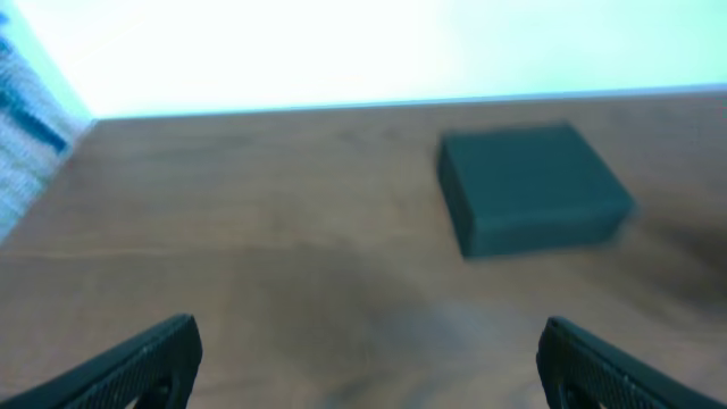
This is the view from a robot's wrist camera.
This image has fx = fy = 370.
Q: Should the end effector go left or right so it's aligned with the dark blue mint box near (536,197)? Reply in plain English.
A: For alignment with the dark blue mint box near (536,197), the direction of travel is right.
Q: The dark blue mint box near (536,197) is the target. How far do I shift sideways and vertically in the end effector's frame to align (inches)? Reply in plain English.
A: The in-plane displacement from the gripper axis to the dark blue mint box near (536,197) amounts to 8.4 in right and 4.8 in down.
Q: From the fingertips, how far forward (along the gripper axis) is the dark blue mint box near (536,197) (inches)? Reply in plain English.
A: The gripper's remaining advance to be level with the dark blue mint box near (536,197) is 13.8 in.
